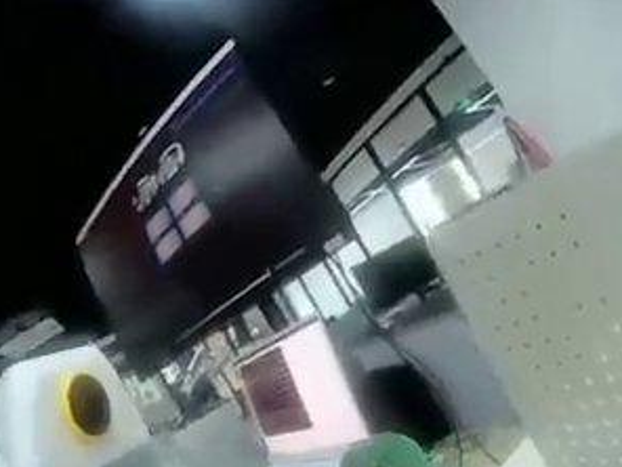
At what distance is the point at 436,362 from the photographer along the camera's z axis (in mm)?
2528

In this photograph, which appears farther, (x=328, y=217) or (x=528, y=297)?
(x=328, y=217)

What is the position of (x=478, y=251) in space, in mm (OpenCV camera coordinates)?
(157, 15, 398)

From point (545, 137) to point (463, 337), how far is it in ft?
4.43

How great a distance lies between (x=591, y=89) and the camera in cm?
214.1

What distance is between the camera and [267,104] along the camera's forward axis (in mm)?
599

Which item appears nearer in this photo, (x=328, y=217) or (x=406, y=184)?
(x=328, y=217)

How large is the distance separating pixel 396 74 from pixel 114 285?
3.64 meters

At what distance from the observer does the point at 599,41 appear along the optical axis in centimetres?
202.7

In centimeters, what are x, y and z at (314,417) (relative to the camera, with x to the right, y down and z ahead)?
(-0.1, 32.2, 73.9)

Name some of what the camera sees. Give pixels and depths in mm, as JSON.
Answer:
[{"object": "dark screen", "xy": [200, 215], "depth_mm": 691}]

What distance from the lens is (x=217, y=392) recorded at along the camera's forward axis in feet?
14.78

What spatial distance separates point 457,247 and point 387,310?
265.0cm

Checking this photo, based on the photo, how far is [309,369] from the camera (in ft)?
2.40

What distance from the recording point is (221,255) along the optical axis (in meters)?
0.68

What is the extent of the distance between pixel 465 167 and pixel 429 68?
39.50 inches

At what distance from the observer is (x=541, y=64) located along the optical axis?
2.33 m

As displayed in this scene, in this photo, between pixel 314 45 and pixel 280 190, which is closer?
pixel 280 190
